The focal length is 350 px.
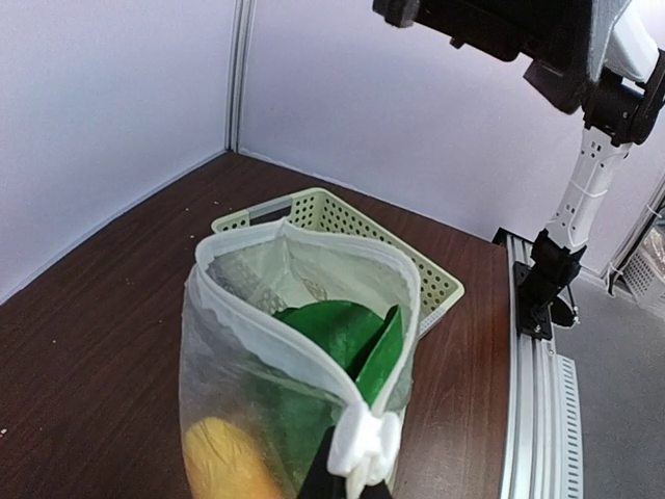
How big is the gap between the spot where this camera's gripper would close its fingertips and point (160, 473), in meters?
0.29

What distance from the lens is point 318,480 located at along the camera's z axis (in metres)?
0.07

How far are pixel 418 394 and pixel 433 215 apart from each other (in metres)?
0.49

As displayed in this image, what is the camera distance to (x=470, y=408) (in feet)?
1.29

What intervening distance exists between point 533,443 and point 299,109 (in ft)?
2.60

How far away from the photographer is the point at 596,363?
1.581ft

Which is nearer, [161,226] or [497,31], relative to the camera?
[497,31]

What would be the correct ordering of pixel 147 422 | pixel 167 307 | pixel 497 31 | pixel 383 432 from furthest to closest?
pixel 167 307 → pixel 147 422 → pixel 497 31 → pixel 383 432

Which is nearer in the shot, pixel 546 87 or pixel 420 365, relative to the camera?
pixel 546 87

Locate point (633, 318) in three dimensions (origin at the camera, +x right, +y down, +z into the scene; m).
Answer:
(0.667, 0.133, 0.599)

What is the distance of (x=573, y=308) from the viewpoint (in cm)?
57.3

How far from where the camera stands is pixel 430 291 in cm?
47.9

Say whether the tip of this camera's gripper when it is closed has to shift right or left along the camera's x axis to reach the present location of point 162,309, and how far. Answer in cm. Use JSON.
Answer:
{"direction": "left", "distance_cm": 24.0}

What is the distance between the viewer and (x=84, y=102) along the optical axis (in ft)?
1.35

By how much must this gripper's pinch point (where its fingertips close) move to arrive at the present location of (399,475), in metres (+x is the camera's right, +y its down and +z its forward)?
(0.060, 0.173, 0.224)

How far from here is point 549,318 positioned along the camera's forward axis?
54.2cm

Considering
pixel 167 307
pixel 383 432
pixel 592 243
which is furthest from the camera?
pixel 592 243

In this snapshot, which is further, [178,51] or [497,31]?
[178,51]

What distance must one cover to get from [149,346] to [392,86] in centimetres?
64.9

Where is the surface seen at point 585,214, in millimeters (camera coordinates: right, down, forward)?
(351, -66, 416)

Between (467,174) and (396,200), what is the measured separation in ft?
0.58

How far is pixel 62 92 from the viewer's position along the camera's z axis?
36.5 cm

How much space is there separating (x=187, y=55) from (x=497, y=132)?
65.6cm

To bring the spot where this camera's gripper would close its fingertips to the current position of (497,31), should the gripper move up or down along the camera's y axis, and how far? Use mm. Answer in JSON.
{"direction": "up", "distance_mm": 155}

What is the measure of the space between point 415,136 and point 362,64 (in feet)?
0.63

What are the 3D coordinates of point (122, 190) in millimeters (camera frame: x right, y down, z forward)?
(-417, -132, 568)

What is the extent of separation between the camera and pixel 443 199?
767 mm
